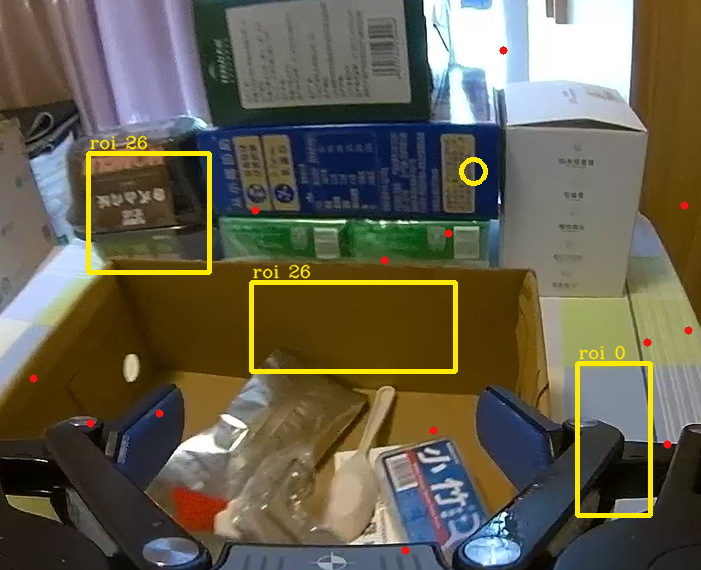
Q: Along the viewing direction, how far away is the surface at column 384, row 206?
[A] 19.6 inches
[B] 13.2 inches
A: A
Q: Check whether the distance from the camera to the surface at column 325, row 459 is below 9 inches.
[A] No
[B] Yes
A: A
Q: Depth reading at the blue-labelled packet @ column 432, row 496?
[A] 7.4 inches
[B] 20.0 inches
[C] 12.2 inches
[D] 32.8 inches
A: C
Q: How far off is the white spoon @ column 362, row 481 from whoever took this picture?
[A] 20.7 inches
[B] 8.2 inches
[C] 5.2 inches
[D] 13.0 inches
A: D
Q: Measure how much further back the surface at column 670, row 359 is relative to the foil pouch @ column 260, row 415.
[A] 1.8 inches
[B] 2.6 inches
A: B
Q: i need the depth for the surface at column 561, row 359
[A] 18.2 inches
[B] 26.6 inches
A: A
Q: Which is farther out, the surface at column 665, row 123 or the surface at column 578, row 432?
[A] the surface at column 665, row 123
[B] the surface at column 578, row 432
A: A
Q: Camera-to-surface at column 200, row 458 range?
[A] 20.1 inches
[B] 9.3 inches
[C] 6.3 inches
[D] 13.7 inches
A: D
